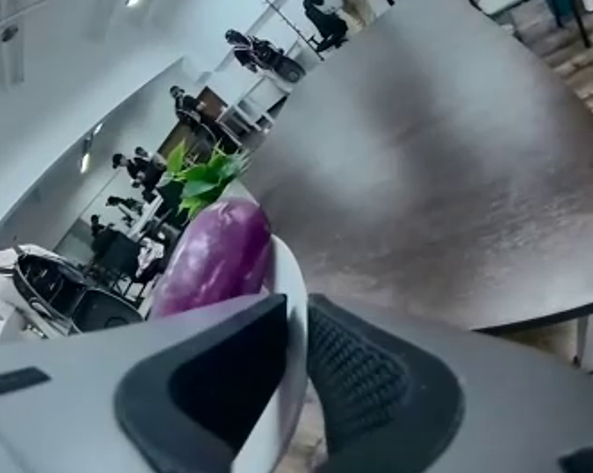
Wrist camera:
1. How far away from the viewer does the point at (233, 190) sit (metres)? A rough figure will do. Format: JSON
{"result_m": 0.6}
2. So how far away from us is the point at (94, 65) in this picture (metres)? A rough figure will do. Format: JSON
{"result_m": 3.2}
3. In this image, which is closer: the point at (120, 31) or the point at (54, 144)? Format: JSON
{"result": "point at (54, 144)"}
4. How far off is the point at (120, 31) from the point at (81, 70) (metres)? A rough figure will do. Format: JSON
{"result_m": 1.2}
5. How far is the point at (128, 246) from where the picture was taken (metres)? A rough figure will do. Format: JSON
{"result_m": 3.0}
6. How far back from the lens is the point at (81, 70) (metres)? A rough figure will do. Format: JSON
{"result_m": 3.1}
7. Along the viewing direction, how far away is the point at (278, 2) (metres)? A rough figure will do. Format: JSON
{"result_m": 3.3}
